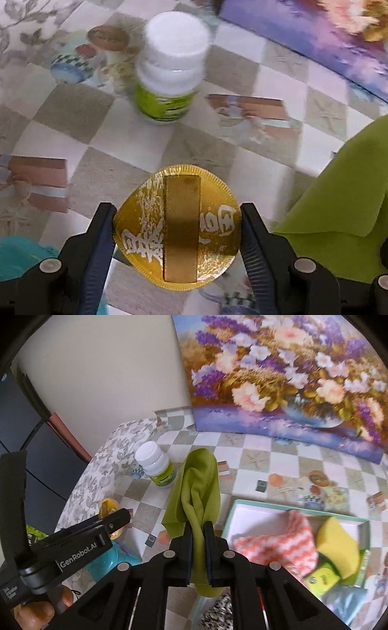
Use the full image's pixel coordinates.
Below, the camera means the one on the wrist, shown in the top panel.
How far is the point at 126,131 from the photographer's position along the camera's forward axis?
10.85 inches

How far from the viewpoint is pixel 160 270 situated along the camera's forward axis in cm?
11.0

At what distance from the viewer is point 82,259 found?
0.083 m

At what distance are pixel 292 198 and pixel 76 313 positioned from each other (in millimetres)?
255

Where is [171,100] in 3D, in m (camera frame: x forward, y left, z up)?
(0.241, 0.018, 0.047)

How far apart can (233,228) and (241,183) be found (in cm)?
17.0

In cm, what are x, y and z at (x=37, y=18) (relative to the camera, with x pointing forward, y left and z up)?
(31.1, 20.3, 18.0)

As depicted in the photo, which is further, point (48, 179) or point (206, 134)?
point (206, 134)

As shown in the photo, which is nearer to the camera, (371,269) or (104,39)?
(371,269)

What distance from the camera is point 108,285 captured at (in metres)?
0.218

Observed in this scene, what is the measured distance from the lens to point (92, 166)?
254 mm

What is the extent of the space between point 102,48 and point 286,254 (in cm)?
30.4

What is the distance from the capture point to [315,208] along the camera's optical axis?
0.150 m

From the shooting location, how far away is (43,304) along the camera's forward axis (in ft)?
0.200

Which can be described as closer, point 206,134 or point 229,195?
point 229,195

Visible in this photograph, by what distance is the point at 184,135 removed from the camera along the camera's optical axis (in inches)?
11.33

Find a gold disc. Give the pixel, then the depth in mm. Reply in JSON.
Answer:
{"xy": [178, 228], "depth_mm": 109}

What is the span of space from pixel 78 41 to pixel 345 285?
343 mm
